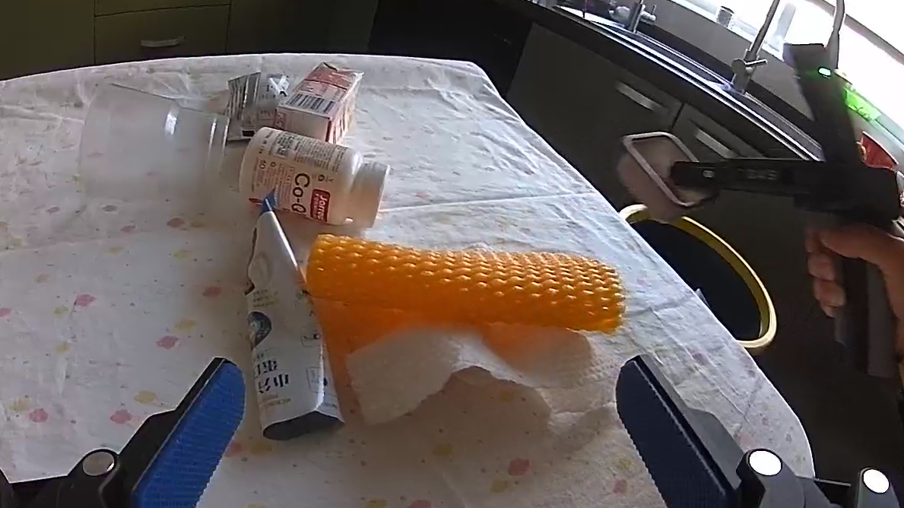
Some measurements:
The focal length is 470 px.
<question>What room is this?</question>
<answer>A kitchen</answer>
<question>For a two-finger grasp, how wide is the white pill bottle at x=312, y=185? A rough figure will do.</question>
<answer>about 45 mm</answer>
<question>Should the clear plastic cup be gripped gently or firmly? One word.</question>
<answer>Gently</answer>
<question>Determine the distance from the yellow-rimmed dark bin at x=760, y=300 to the orange bumpy foam sleeve at x=467, y=288. A rough figure will do.</question>
<answer>about 471 mm</answer>
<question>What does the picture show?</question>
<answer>A robot gripper faces a table with an orange bumpy sleeve, a white pill bottle, a tube, a small box, a clear plastic cup and a paper towel, while a hand holds a black device at the right.</answer>
